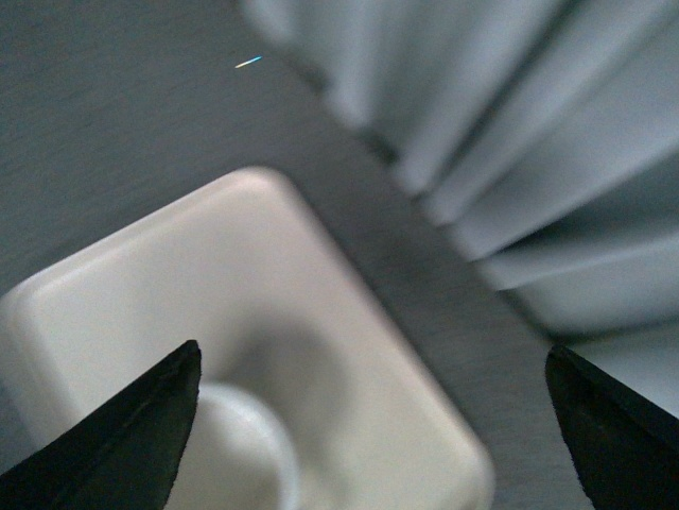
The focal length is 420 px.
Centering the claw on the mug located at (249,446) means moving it seven centimetres to the left and seventeen centimetres down.
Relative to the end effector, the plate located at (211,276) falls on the left.
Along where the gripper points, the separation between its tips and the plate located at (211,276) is eighteen centimetres.
